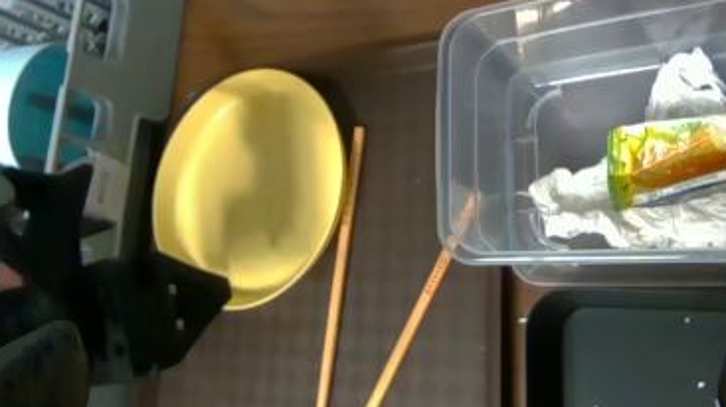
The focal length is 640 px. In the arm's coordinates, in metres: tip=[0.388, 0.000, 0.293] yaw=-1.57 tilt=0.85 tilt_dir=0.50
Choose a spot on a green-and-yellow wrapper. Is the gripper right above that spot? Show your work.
Green-and-yellow wrapper: pixel (675, 157)
Going straight down, the gripper lands at: (661, 352)
Gap right in the picture ≈ 0.021 m
Gap up in the picture ≈ 0.098 m
Picture right, in the arm's axes = (cos(yaw), sin(yaw)) = (cos(-1.57), sin(-1.57)) = (0.001, -1.000)
Picture up, in the arm's axes = (-sin(yaw), cos(yaw)) = (1.000, 0.001)
Move = gap right * picture right + gap up * picture up = 0.021 * (0.001, -1.000) + 0.098 * (1.000, 0.001) = (0.098, -0.021) m
Goal = tip + move = (0.388, 0.000) + (0.098, -0.021) = (0.486, -0.021) m
Distance to move = sqrt(0.098^2 + (-0.021)^2) = 0.100 m
Lined up (within 0.02 m)? 0.100 >= 0.02, so no
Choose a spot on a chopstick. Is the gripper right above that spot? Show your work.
Chopstick: pixel (359, 131)
Going straight down, the gripper lands at: (661, 352)
Gap right in the picture ≈ -0.191 m
Gap up in the picture ≈ 0.152 m
Picture right, in the arm's axes = (cos(yaw), sin(yaw)) = (cos(-1.57), sin(-1.57)) = (0.001, -1.000)
Picture up, in the arm's axes = (-sin(yaw), cos(yaw)) = (1.000, 0.001)
Move = gap right * picture right + gap up * picture up = -0.191 * (0.001, -1.000) + 0.152 * (1.000, 0.001) = (0.152, 0.191) m
Goal = tip + move = (0.388, 0.000) + (0.152, 0.191) = (0.540, 0.191) m
Distance to move = sqrt(0.152^2 + 0.191^2) = 0.244 m
Lined up (within 0.02 m)? 0.244 >= 0.02, so no
